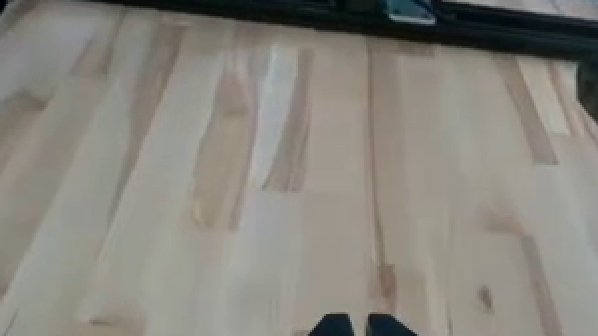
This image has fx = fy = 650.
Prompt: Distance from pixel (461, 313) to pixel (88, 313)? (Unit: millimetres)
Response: approx 236 mm

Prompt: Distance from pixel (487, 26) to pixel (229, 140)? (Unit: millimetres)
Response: approx 356 mm

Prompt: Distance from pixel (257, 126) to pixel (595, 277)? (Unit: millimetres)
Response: approx 292 mm

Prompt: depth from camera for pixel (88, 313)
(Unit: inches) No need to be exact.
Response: Looks like 15 in.

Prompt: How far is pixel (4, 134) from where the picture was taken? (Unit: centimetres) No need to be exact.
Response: About 52 cm from the camera.

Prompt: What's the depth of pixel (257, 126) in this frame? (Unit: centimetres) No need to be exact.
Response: It's roughly 56 cm from the lens.

